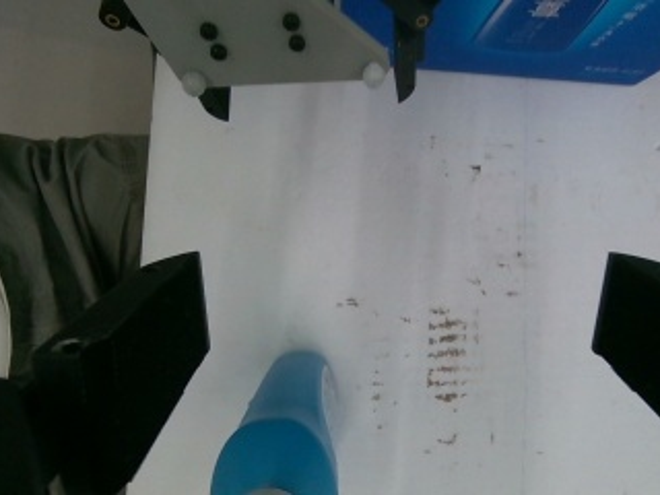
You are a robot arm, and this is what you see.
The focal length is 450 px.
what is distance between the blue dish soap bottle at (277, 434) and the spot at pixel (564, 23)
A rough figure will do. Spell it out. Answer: two hundred eighty-nine millimetres
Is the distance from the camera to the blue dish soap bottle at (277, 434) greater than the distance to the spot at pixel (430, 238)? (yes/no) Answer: no
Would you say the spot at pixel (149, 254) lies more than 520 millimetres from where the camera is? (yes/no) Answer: no
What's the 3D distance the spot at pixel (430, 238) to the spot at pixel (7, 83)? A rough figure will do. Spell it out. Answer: one thousand one hundred forty-one millimetres
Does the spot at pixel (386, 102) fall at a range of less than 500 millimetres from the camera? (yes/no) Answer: yes
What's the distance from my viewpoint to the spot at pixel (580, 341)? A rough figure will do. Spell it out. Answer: three hundred forty-one millimetres
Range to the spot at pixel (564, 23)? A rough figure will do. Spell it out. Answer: two hundred seventy-one millimetres
